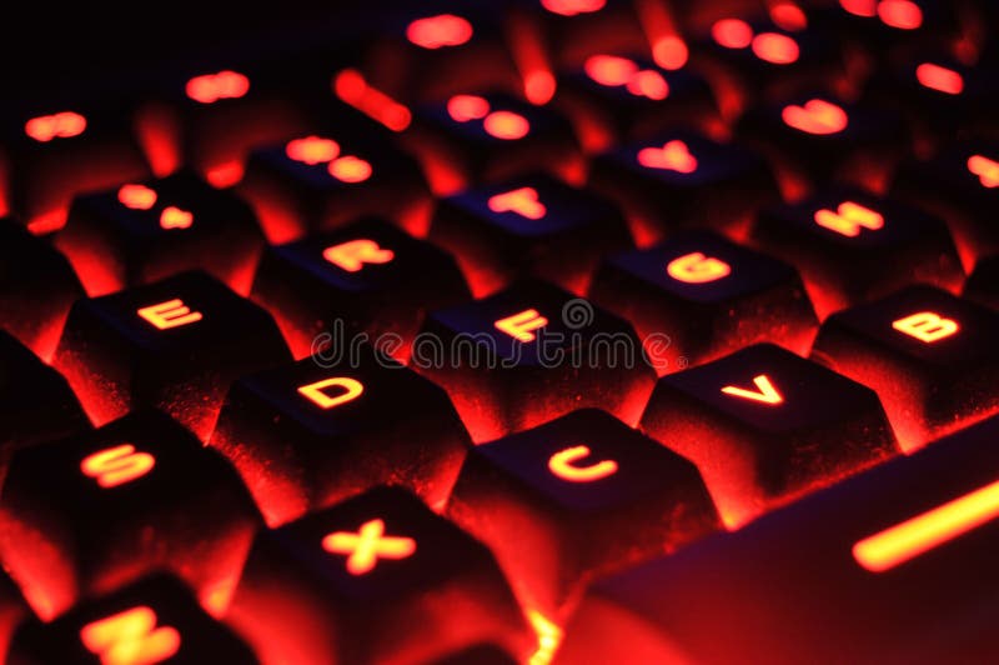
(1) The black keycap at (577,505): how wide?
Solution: 0.6 inches.
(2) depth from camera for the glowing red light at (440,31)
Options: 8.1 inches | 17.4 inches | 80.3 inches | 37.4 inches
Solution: 8.1 inches
